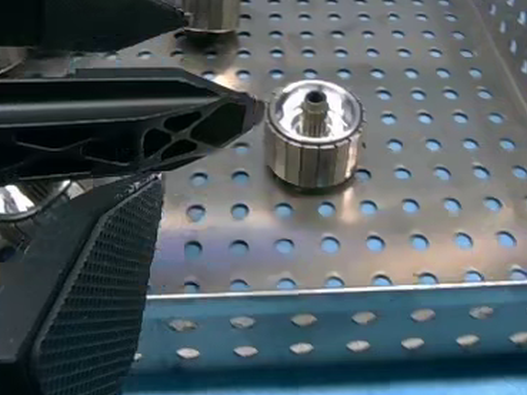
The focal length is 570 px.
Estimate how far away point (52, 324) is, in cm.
6.2
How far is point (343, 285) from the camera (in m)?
0.18
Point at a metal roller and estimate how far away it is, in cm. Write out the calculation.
Pixel: (313, 140)
Endpoints: (311, 189), (316, 81)
Apparent span = sqrt((316 - 311)**2 + (189 - 81)**2) = 108 px
Actual span ~ 4.1 cm
Depth = focal length * actual span / apparent span = 570 * 4.1 / 108 = 21.6 cm
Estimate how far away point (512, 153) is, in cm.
23.0
